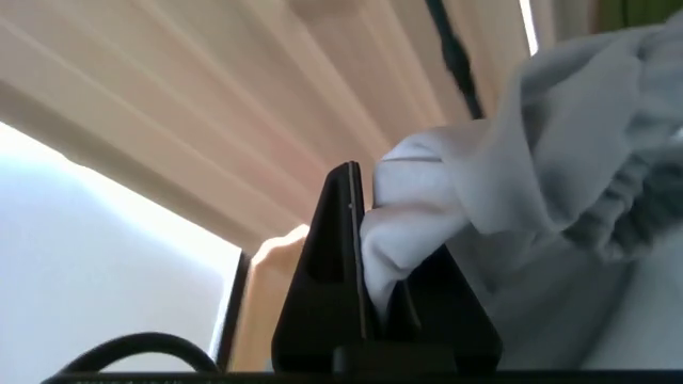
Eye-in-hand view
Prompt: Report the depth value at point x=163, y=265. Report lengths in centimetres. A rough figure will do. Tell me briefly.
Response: Measured from the camera, point x=163, y=265 is 137 cm away.

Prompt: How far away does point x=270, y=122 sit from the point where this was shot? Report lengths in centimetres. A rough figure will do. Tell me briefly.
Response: From the lens, point x=270, y=122 is about 99 cm away.

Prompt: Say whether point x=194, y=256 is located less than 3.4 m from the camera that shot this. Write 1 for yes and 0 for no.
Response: 1

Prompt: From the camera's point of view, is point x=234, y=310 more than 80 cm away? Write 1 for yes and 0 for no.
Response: 1

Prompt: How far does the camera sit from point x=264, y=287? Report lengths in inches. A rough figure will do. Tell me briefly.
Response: The distance from the camera to point x=264, y=287 is 66 in.

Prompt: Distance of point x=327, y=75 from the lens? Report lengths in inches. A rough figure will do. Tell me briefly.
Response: The depth of point x=327, y=75 is 33 in.

